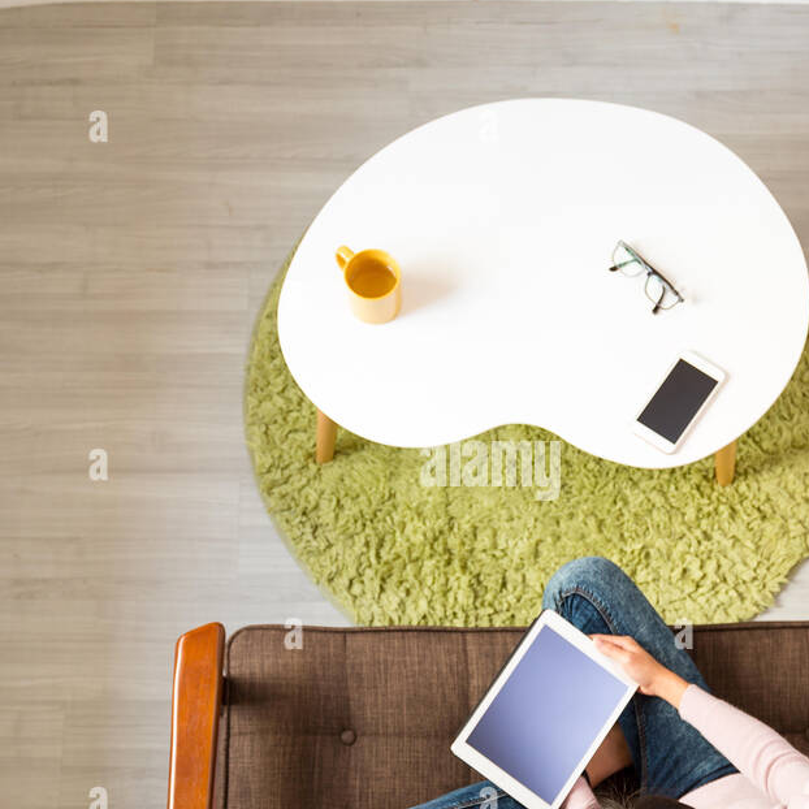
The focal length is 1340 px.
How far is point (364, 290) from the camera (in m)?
2.227
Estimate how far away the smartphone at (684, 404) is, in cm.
221.1
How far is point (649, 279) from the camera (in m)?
2.248
